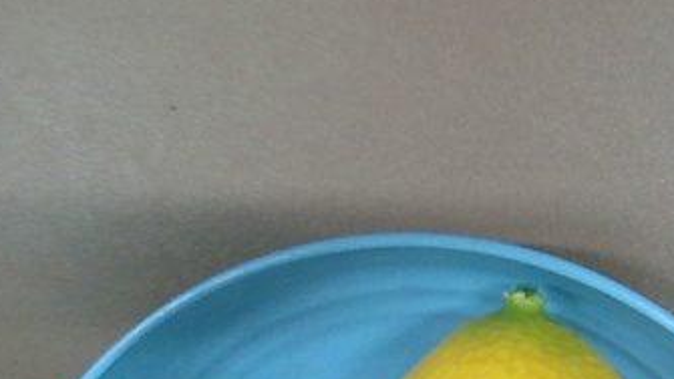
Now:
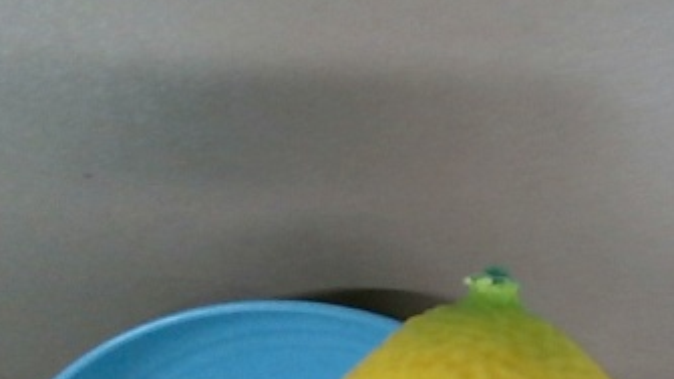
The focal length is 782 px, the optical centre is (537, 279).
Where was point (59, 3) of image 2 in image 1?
out of view
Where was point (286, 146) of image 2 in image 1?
[415, 69]
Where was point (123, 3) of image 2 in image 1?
out of view
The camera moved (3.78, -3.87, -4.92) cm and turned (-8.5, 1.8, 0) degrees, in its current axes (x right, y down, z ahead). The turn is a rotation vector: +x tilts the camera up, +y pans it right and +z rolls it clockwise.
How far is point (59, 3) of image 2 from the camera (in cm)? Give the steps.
In image 1: out of view, so can't triangulate
Depth by eye: about 21.8 cm
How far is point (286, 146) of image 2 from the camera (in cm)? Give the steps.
In image 1: (415, 69)
Lens distortion: small
Without the rotation = (415, 69) rotated by (8.5, -1.8, 0) degrees = (382, -63)
Disparity in y = -63 - 146 = -209 px
Pixels from centre = -63 - 279 = -342 px
Depth = (focal length * move down - pixels from centre * move ahead) / disparity = (782 * (-3.87) - (-342) * (-4.92)) / (-209) = (-3026.34 - 1682.64) / (-209) = -4708.98 / (-209) = 22.5 cm
